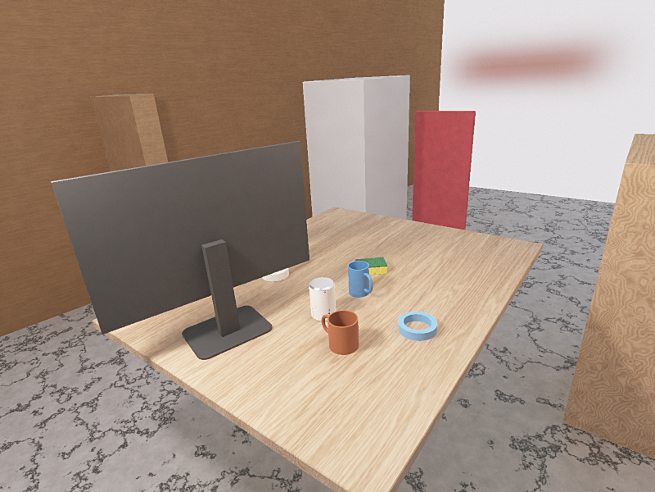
| depth at the mug at (359, 279) (feet) | 4 |
| nearer of the spot at (375, 146) and the can at (322, 298) | can at (322, 298) |
| farther from viewpoint the spot at (239, 289) vs the spot at (527, 376) | spot at (527, 376) |
| depth of the spot at (107, 190) (feet) | 3 |
| the spot at (327, 206) distance from viewpoint (feet) | 9 |
| sensor-to-spot at (383, 366) distance (feet) | 3 |
| the spot at (327, 206) to the can at (322, 298) straight line (feet) | 6 |
